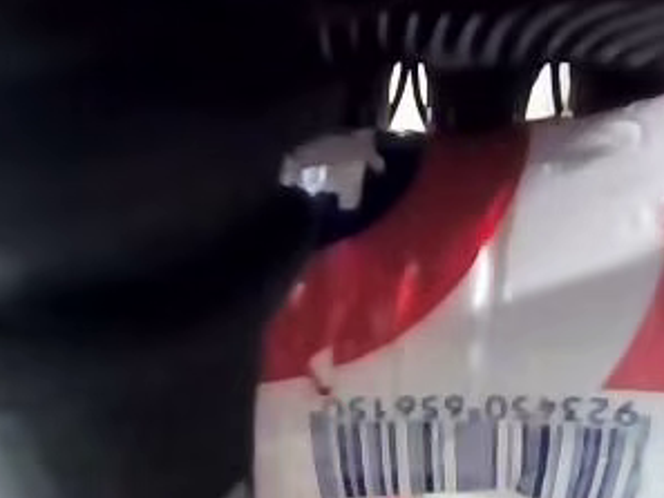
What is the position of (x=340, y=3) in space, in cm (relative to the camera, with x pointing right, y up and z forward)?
(0.1, 2.1, 6.6)

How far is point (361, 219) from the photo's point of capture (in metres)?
0.09

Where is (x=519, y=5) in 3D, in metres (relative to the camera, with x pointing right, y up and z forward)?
(0.020, 0.025, 0.078)

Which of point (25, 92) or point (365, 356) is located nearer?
point (25, 92)

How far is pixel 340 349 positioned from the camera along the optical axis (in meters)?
0.09

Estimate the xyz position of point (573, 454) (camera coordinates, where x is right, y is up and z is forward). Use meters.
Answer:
(0.031, -0.026, 0.083)

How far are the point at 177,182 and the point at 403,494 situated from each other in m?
0.05

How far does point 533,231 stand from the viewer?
0.279ft

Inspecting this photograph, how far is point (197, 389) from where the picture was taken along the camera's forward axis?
6.5cm

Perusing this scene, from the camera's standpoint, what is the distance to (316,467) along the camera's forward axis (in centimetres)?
9.0

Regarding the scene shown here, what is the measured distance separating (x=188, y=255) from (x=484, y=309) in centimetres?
4.0

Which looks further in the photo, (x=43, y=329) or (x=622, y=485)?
(x=622, y=485)

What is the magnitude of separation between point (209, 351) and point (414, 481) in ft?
0.12

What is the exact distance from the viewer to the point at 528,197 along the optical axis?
0.09 meters

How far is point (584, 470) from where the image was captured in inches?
3.25

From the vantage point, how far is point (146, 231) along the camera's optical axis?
2.20 inches

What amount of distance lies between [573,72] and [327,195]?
1.41 inches

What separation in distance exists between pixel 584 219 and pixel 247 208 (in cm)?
4.5

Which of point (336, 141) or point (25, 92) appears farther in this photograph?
point (336, 141)

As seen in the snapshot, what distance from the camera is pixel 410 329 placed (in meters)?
0.09
